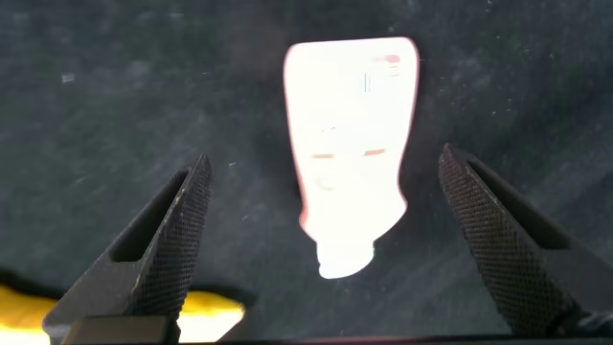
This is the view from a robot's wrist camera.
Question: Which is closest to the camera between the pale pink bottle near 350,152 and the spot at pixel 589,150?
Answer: The pale pink bottle near 350,152

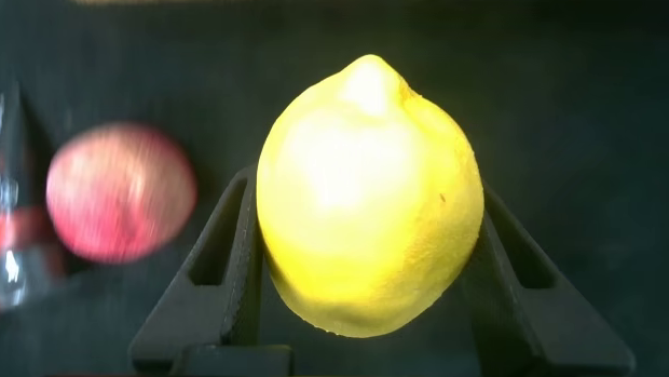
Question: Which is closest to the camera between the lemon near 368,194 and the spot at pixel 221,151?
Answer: The lemon near 368,194

